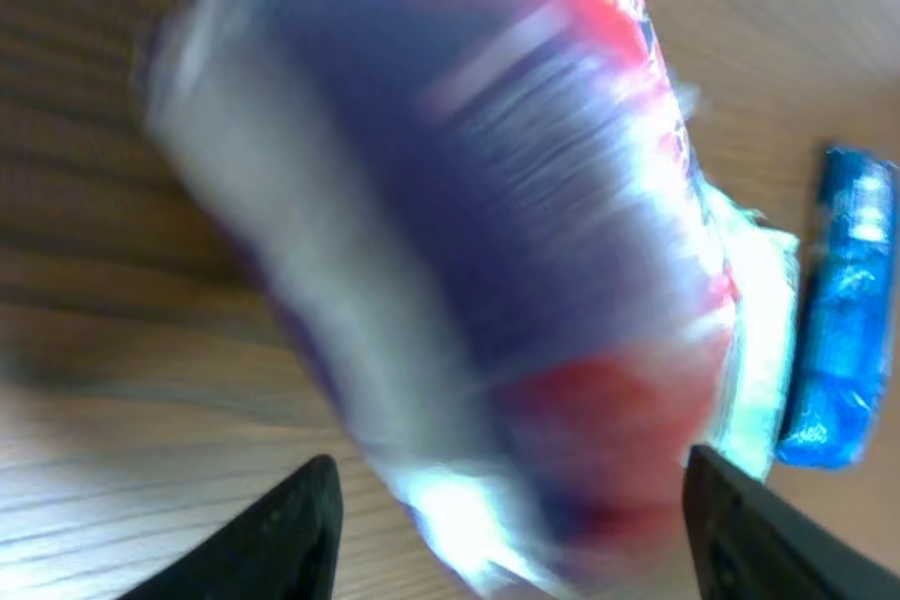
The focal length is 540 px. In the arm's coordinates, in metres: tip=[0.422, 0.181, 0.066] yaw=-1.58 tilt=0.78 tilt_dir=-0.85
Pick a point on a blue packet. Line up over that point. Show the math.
Blue packet: pixel (837, 385)
Spot straight below the gripper: (346, 430)
Offset right in the picture ≈ 0.270 m
Offset up in the picture ≈ -0.002 m
Picture right, in the arm's axes = (cos(yaw), sin(yaw)) = (cos(-1.58), sin(-1.58)) = (-0.009, -1.000)
Picture up, in the arm's axes = (-sin(yaw), cos(yaw)) = (1.000, -0.009)
Move = offset right × picture right + offset up × picture up = 0.270 × (-0.009, -1.000) + (-0.002) × (1.000, -0.009) = (-0.004, -0.270) m
Target = tip + move = (0.422, 0.181) + (-0.004, -0.270) = (0.418, -0.089) m
Length of the move = √((-0.004)² + (-0.270)²) = 0.270 m
Already lined up (within 0.02 m)? 0.270 ≥ 0.02, so no
